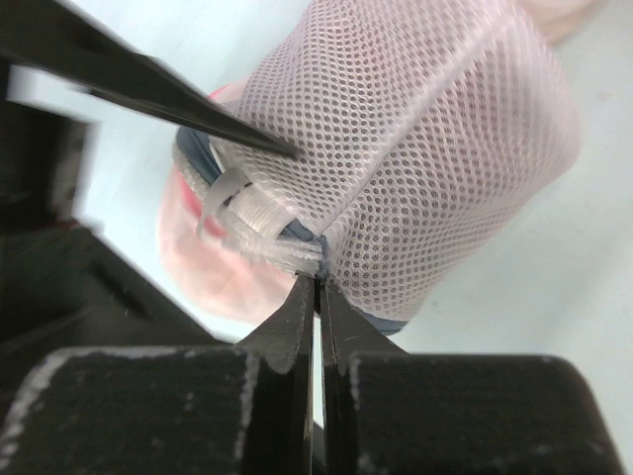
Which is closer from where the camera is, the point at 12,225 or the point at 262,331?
the point at 262,331

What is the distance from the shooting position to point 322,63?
0.158 m

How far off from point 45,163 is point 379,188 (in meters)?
0.124

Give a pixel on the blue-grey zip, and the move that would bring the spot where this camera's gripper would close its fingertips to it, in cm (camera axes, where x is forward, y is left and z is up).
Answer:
(198, 158), offset (2.0, 5.3, 5.3)

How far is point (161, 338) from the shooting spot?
15.1cm

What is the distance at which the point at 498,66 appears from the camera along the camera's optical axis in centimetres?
14.3

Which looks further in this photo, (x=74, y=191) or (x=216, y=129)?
(x=74, y=191)

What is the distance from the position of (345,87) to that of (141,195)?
0.306 m

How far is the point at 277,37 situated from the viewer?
35.7 centimetres

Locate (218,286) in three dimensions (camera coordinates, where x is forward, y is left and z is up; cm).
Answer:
(30.2, 8.0, -3.6)

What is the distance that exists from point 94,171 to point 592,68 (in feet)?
1.525

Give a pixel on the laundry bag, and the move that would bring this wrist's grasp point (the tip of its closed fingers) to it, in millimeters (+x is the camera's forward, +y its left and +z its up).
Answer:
(435, 148), offset (0, -46, 52)

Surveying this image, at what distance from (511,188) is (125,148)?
38.2cm

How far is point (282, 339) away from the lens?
0.085 metres

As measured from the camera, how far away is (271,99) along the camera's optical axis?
0.517ft

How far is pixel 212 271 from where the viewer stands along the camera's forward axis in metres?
0.299

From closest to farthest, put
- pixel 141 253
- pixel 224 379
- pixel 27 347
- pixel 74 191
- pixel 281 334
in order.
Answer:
pixel 224 379 < pixel 281 334 < pixel 27 347 < pixel 74 191 < pixel 141 253

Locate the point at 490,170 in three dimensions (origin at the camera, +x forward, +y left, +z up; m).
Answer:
(0.156, -0.068, 0.028)

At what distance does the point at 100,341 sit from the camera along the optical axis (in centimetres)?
14.2
